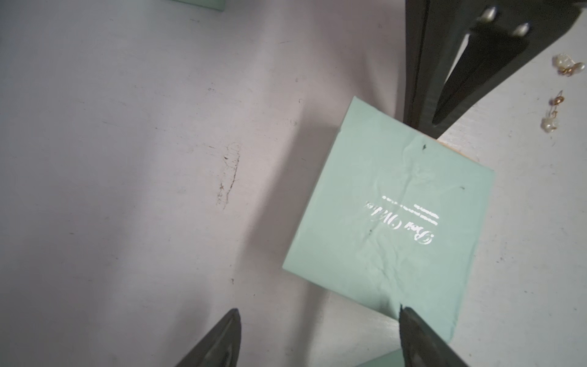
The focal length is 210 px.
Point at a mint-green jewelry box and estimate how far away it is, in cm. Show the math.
Position in the image: (384, 243)
Endpoints: (364, 305), (435, 140)
Size in pixels = sqrt((435 - 364)**2 + (305 - 140)**2) = 180 px
Real size ~ 8.8 cm
Distance = focal length * real size / size in pixels = 210 * 8.8 / 180 = 10.3 cm
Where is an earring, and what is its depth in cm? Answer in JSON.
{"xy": [547, 126], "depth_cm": 16.6}
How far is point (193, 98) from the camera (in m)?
0.134
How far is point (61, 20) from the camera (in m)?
0.129
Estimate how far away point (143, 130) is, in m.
0.129
